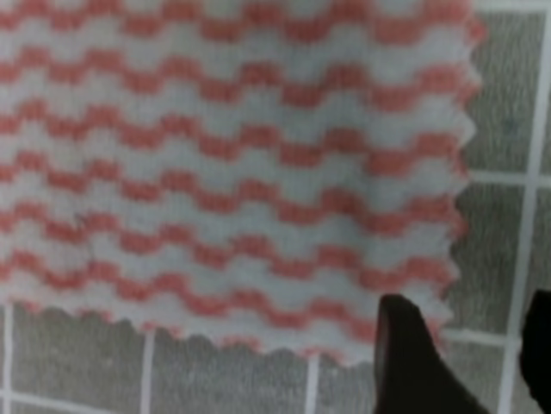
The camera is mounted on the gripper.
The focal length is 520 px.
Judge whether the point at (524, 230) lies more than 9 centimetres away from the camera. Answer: Yes.
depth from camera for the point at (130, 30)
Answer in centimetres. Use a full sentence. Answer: The point at (130, 30) appears at a camera distance of 14.2 centimetres.
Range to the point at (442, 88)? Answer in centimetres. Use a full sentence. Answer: Along the camera's viewing axis, the point at (442, 88) is 12.5 centimetres out.
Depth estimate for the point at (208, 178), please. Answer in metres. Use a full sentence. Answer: The camera sees the point at (208, 178) at a depth of 0.141 metres.
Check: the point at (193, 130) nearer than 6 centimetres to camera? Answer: No.
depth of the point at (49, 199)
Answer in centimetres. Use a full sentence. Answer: Along the camera's viewing axis, the point at (49, 199) is 15.2 centimetres out.
